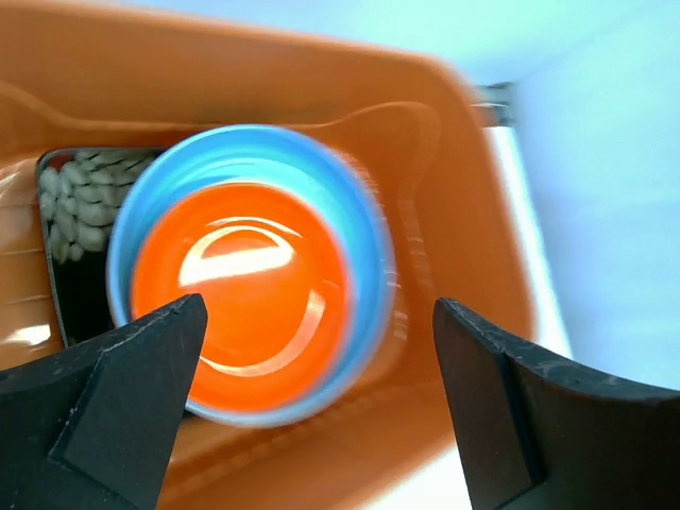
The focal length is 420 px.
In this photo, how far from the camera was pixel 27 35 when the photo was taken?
0.621ft

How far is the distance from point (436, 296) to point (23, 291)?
334 mm

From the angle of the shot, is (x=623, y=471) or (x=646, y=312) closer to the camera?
(x=623, y=471)

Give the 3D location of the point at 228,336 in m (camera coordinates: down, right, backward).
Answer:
(0.052, -0.069, -0.278)

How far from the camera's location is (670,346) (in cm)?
58.7

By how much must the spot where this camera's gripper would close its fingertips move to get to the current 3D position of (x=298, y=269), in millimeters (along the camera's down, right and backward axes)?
(-9, -20, -162)

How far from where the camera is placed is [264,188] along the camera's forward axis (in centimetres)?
29.3

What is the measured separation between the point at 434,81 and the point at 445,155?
0.068 meters

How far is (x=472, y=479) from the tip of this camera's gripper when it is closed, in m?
0.072

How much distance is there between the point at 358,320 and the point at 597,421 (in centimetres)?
27.1

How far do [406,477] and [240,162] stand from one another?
0.230 m

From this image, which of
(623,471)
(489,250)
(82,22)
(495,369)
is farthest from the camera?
(489,250)

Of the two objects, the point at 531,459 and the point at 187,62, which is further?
the point at 187,62

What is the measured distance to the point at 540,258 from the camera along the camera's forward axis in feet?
2.146

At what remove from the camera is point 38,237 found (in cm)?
28.0

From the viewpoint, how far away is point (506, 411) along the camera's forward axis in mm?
85

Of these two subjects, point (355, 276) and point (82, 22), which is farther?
point (355, 276)

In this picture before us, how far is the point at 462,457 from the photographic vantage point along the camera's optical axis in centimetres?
11.5

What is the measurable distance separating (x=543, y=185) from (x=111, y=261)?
2.209ft

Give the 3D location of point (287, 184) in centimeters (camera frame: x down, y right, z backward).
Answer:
(-5.6, -3.3, -31.0)

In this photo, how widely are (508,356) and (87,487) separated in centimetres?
9.0

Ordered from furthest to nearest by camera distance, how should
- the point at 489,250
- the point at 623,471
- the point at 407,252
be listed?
the point at 407,252 → the point at 489,250 → the point at 623,471

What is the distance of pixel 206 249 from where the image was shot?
28.0cm

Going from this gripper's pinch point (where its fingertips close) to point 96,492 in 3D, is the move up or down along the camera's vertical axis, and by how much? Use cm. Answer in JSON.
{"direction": "down", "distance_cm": 3.2}

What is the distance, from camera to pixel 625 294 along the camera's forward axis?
0.621 meters

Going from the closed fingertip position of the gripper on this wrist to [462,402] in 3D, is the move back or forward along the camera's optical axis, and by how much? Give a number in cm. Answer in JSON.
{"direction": "back", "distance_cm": 3.5}

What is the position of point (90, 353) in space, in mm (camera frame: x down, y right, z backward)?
(21, -53, -91)
